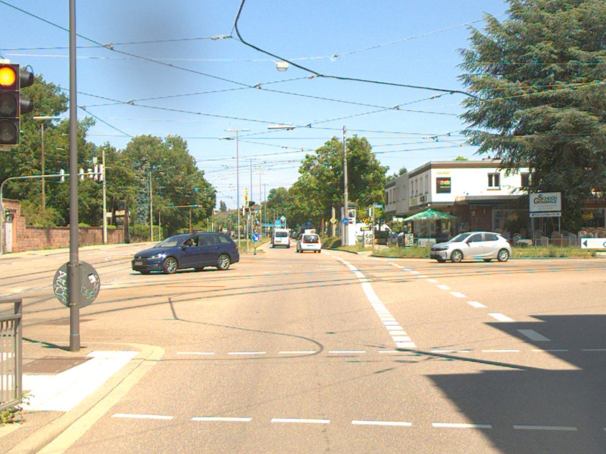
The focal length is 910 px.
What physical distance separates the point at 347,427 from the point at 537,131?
61.2 m

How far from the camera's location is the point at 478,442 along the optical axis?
22.6 ft

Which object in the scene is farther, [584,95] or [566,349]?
[584,95]

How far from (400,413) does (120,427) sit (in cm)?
241

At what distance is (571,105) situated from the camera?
2443 inches

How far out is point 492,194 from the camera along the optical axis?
7227 centimetres

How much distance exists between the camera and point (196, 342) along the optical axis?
42.2 feet

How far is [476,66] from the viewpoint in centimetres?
6506

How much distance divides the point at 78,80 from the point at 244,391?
4.98m

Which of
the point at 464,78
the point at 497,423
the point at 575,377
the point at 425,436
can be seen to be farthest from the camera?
the point at 464,78

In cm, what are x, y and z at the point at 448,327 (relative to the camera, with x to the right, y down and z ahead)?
(231, 153, 1442)

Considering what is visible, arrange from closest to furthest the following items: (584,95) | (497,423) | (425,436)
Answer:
1. (425,436)
2. (497,423)
3. (584,95)

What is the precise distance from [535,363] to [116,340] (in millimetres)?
6027

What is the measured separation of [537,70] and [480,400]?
5842 cm

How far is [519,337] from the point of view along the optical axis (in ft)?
43.0

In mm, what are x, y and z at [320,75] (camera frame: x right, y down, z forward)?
(472, -3876, 24402)

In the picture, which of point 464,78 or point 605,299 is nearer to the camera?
point 605,299

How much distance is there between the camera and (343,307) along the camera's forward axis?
729 inches

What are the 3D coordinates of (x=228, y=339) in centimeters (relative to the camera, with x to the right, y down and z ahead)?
(-109, 156, 1324)

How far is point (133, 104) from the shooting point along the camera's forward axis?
1098 inches

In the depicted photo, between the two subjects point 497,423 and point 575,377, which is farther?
point 575,377

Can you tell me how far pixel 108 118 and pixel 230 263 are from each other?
2219 cm

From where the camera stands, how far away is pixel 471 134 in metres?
63.2
